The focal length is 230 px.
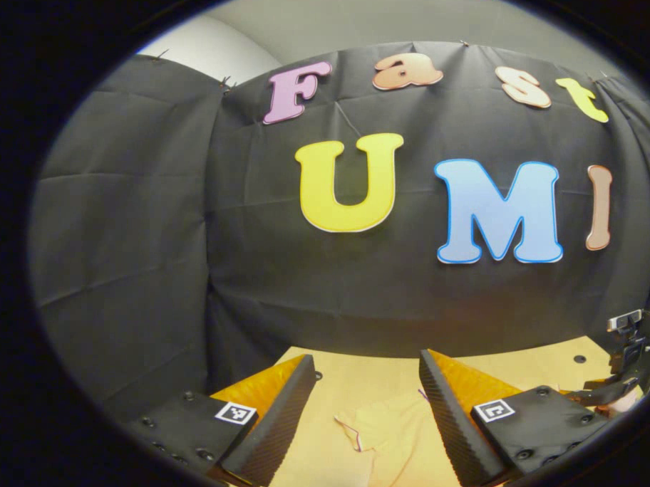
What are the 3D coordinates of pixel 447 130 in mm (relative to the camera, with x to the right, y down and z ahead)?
(393, -448, 605)

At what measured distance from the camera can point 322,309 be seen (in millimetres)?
734

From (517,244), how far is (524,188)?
204mm

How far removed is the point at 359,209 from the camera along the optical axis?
27.65 inches

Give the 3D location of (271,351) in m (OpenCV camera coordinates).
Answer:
(-0.241, 0.501, 0.838)

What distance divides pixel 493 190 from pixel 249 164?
0.983 meters

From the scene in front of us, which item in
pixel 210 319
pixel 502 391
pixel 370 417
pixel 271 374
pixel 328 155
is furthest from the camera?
pixel 210 319

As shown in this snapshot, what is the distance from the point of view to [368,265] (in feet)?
2.237

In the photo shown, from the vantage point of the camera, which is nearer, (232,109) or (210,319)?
(210,319)

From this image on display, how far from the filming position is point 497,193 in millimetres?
516

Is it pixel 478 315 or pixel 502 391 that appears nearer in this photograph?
pixel 502 391

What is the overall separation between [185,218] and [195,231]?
0.091 meters

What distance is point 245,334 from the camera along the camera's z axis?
89.2cm

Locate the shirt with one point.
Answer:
(395,439)

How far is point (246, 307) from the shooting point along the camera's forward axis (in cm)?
87.8

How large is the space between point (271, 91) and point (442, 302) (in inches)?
59.13

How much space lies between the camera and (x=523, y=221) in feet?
1.559

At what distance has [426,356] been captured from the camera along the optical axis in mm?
121
